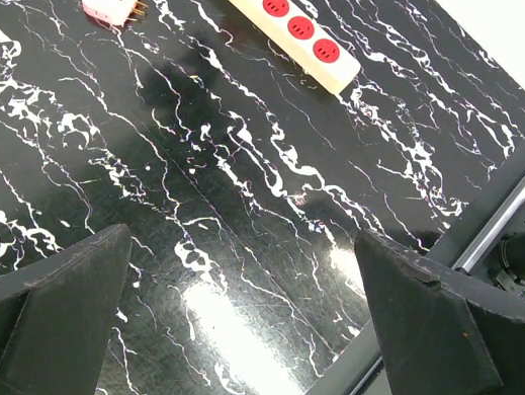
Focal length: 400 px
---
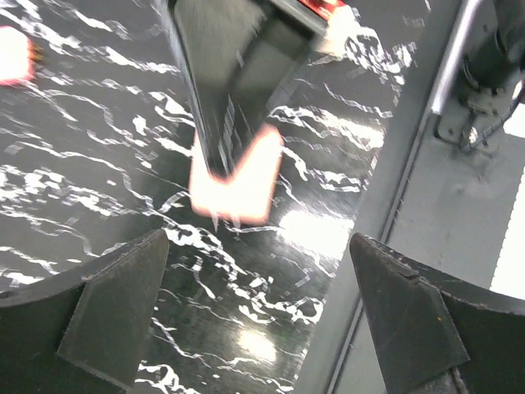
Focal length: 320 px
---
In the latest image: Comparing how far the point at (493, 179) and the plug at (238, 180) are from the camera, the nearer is the plug at (238, 180).
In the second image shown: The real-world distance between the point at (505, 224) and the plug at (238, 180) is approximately 0.343m.
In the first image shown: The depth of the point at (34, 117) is 0.414m.
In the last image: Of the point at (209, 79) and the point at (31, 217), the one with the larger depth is the point at (31, 217).
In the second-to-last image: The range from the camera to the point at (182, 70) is 0.479m.
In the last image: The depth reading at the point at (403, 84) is 0.389m.
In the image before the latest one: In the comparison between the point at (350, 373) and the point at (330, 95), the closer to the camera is the point at (350, 373).
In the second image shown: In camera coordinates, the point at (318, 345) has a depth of 0.351m.
